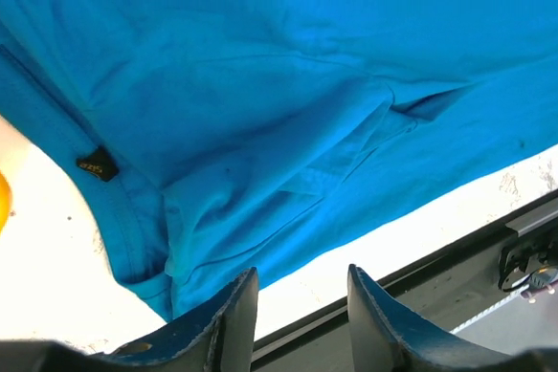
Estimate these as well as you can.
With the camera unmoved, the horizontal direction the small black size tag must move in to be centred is right.
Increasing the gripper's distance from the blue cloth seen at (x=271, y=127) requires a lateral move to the right.
